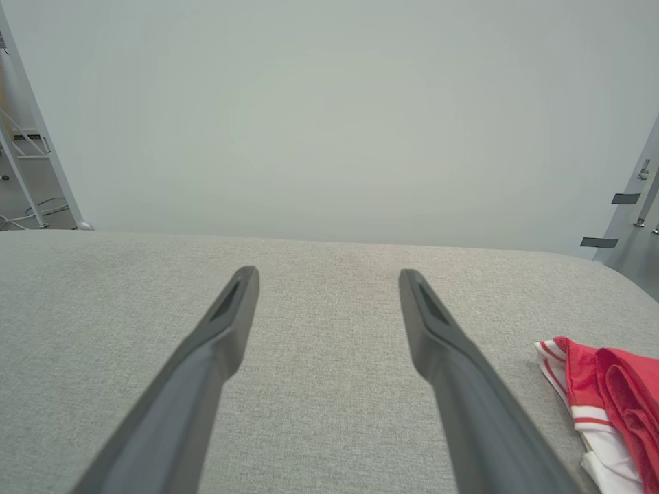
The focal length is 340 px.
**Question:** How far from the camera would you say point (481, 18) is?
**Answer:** approximately 49.2 cm

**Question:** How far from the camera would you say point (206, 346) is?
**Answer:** approximately 7.8 cm

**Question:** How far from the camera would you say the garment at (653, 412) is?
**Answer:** approximately 21.7 cm

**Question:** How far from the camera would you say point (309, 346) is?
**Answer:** approximately 31.5 cm

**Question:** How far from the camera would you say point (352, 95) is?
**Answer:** approximately 57.7 cm

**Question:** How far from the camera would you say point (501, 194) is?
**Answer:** approximately 63.6 cm

